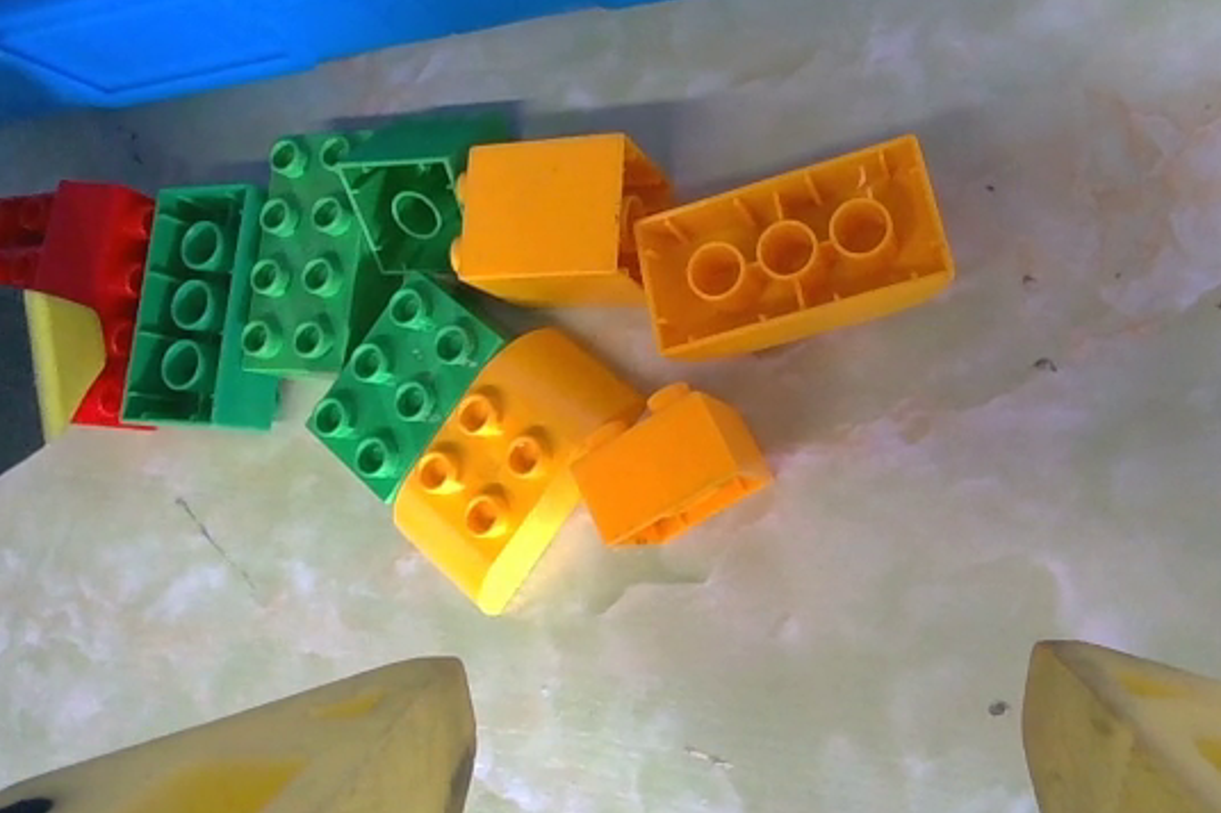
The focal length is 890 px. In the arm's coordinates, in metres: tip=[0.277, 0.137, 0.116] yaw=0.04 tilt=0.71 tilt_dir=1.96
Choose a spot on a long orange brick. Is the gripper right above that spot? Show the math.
Long orange brick: at (789, 265)
Going straight down, the gripper lands at: (887, 616)
Offset right in the image ≈ -0.014 m
Offset up in the image ≈ 0.075 m
Image right, in the arm's axes = (cos(yaw), sin(yaw)) = (cos(0.04), sin(0.04)) = (0.999, 0.040)
Image up, in the arm's axes = (-sin(yaw), cos(yaw)) = (-0.040, 0.999)
Move = offset right × image right + offset up × image up = -0.014 × (0.999, 0.040) + 0.075 × (-0.040, 0.999) = (-0.017, 0.074) m
New position = tip + move = (0.277, 0.137) + (-0.017, 0.074) = (0.260, 0.211) m
Distance to move = √((-0.017)² + 0.074²) = 0.076 m
Lined up (within 0.02 m)? 0.076 ≥ 0.02, so no
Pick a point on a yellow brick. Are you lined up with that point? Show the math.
Yellow brick: at (502, 458)
Going straight down, the gripper lands at: (887, 616)
Offset right in the image ≈ -0.083 m
Offset up in the image ≈ 0.036 m
Image right, in the arm's axes = (cos(yaw), sin(yaw)) = (cos(0.04), sin(0.04)) = (0.999, 0.040)
Image up, in the arm's axes = (-sin(yaw), cos(yaw)) = (-0.040, 0.999)
Move = offset right × image right + offset up × image up = -0.083 × (0.999, 0.040) + 0.036 × (-0.040, 0.999) = (-0.084, 0.033) m
New position = tip + move = (0.277, 0.137) + (-0.084, 0.033) = (0.193, 0.170) m
Distance to move = √((-0.084)² + 0.033²) = 0.090 m
Lined up (within 0.02 m)? 0.090 ≥ 0.02, so no
